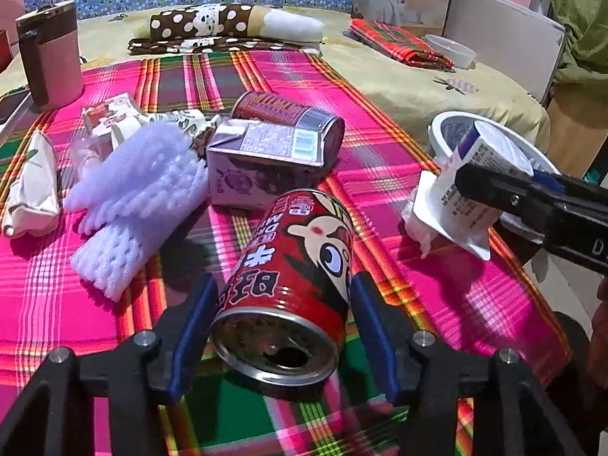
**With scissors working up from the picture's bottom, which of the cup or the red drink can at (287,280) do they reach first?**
the red drink can

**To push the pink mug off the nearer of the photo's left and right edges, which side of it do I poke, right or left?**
right

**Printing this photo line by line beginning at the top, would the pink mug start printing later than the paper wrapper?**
no

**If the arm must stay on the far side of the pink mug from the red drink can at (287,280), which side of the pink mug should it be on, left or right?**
left

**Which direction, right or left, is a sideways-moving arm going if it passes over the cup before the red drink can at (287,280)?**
left

